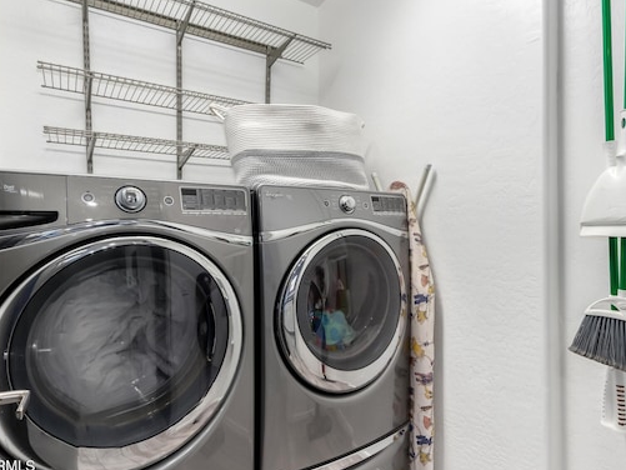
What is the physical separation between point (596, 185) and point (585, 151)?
7.5 inches

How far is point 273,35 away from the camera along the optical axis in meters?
2.08

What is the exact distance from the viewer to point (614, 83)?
0.99 meters

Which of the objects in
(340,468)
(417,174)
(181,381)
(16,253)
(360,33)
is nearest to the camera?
(16,253)

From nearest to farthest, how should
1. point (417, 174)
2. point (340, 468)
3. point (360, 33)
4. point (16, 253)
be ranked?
point (16, 253) → point (340, 468) → point (417, 174) → point (360, 33)

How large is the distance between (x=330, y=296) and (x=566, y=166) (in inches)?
33.1

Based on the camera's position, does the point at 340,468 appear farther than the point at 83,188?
Yes

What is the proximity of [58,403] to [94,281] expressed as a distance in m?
0.28

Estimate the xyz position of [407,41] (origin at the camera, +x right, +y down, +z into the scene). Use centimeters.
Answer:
(41, -82, 161)

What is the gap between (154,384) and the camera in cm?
108

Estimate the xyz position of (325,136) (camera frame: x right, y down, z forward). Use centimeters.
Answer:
(5, -36, 144)

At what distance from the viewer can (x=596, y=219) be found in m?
0.92

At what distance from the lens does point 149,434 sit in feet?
3.43

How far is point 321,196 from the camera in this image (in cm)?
130

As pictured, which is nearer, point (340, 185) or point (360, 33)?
point (340, 185)

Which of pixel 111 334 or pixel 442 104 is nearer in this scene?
pixel 111 334

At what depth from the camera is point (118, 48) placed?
5.96 feet

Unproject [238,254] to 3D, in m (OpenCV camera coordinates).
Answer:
(-0.21, 0.05, 1.16)

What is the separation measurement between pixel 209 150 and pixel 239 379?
1.23 m

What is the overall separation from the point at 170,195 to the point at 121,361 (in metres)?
0.44

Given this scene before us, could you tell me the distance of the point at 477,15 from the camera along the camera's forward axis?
130cm

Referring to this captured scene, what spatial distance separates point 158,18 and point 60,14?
375mm

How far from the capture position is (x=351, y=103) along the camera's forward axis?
6.54 feet
